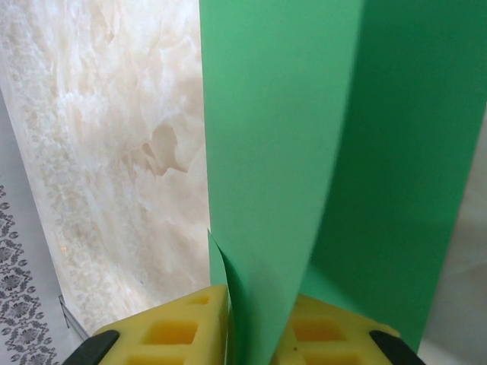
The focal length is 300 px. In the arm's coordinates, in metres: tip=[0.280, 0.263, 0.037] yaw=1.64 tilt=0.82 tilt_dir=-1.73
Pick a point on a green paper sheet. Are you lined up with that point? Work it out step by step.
Green paper sheet: pixel (377, 128)
Spot straight below the gripper: (300, 264)
Gap right in the picture ~ 0.025 m
Gap up in the picture ~ 0.052 m
Picture right, in the arm's axes = (cos(yaw), sin(yaw)) = (cos(1.64), sin(1.64)) = (-0.069, 0.998)
Picture up, in the arm's axes = (-sin(yaw), cos(yaw)) = (-0.998, -0.069)
Move = gap right * picture right + gap up * picture up = 0.025 * (-0.069, 0.998) + 0.052 * (-0.998, -0.069) = (-0.054, 0.021) m
New position = tip + move = (0.280, 0.263) + (-0.054, 0.021) = (0.226, 0.284) m
Distance to move = sqrt((-0.054)**2 + 0.021**2) = 0.058 m
Lined up (within 0.02 m)? 0.058 >= 0.02, so no
